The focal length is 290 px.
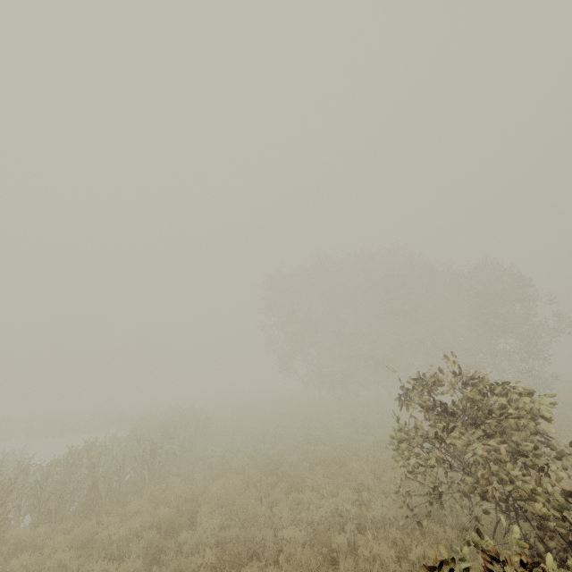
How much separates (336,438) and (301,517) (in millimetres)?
7855

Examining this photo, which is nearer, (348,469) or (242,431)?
(348,469)

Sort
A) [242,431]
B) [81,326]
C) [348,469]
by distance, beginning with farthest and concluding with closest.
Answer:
[81,326], [242,431], [348,469]

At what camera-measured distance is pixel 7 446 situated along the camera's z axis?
2477cm

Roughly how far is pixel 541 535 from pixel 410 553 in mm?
2140

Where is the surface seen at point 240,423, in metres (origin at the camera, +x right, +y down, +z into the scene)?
(-3.34, 10.16, 21.17)

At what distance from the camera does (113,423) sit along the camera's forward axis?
2800cm

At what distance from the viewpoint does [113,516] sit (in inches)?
304

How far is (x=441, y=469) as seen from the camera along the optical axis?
9680 millimetres

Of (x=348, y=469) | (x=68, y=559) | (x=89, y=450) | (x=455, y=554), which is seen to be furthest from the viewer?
(x=89, y=450)

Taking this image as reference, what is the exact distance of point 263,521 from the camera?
6.85m

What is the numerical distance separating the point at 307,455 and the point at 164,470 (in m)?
5.65

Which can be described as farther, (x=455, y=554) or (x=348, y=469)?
(x=348, y=469)

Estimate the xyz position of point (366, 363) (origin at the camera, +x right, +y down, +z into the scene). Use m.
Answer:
(8.67, 8.29, 30.67)

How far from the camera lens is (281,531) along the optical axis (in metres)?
6.99

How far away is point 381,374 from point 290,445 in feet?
44.8

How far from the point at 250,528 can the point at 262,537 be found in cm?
36

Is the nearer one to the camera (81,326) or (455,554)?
(455,554)
